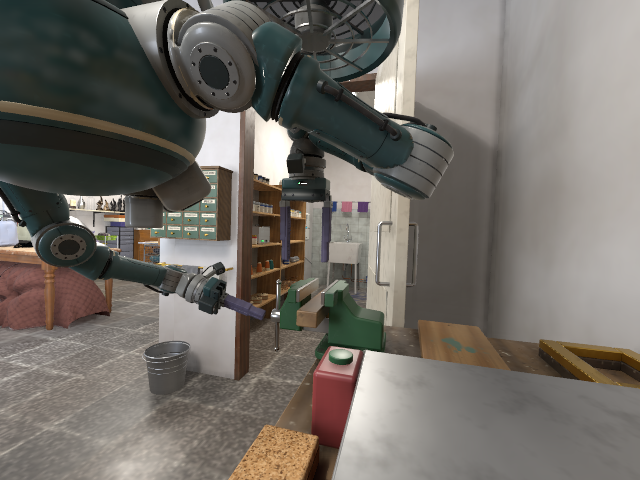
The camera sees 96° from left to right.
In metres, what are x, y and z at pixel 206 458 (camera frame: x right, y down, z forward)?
(-0.537, 1.034, 1.357)

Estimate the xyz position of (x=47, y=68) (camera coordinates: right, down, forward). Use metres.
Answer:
(-0.211, -0.133, 0.222)

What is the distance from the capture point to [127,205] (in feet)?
1.371

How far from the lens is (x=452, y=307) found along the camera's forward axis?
5.505 feet

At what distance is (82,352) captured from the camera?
2403 millimetres

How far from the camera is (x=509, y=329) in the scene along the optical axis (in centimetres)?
132.4

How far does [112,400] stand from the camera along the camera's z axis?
177.2 centimetres

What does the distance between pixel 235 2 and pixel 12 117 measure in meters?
0.221

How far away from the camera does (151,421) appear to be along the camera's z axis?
62.86 inches

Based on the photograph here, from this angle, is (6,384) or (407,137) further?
(6,384)

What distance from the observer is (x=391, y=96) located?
3.344 feet

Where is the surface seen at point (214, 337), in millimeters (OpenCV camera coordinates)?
(-772, 713, 2097)

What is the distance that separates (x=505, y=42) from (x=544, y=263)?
1268mm

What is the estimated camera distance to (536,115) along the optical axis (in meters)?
1.154

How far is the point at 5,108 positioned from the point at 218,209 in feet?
5.643

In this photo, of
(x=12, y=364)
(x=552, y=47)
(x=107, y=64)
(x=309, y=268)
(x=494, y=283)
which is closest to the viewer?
(x=107, y=64)

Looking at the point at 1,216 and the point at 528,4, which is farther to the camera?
the point at 1,216

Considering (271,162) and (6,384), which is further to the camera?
(271,162)

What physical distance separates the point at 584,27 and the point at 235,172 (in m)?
1.813

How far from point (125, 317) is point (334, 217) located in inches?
143.23

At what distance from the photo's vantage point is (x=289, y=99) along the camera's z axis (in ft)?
0.938

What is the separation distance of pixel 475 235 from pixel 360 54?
4.775ft

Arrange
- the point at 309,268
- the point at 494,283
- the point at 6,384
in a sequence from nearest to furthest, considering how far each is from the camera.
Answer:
the point at 494,283
the point at 6,384
the point at 309,268
